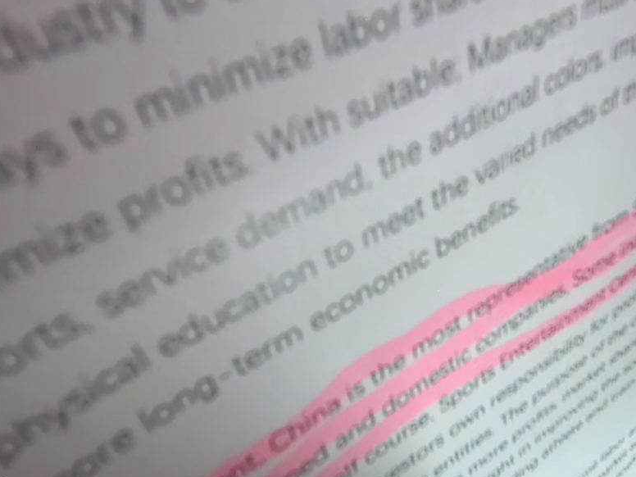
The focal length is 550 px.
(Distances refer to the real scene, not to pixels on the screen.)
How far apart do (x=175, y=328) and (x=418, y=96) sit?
0.031m

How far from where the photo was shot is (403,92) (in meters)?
0.052

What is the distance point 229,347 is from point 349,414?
0.021 m

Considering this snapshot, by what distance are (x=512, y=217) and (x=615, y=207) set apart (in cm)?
2.2

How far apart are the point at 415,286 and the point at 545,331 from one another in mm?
31

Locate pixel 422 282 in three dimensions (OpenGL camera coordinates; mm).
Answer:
(13, -5, -65)

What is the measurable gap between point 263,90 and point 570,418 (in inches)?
3.40

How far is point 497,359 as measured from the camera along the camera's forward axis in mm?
79

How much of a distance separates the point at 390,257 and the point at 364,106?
17mm

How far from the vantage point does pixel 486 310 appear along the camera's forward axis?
7.3 centimetres

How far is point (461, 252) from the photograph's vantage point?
6.6 cm

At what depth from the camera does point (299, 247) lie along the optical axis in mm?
55

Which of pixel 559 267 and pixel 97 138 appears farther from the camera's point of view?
pixel 559 267

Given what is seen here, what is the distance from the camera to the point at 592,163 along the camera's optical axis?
68mm

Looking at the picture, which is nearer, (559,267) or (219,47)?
(219,47)

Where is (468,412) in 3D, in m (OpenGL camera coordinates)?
(0.024, -0.025, -0.081)

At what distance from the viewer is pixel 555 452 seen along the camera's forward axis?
101mm

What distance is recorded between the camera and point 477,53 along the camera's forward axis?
0.054 metres

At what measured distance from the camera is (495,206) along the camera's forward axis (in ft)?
0.211

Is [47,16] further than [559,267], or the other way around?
[559,267]

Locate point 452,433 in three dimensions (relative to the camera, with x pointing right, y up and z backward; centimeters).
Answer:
(2.1, -2.8, -8.2)
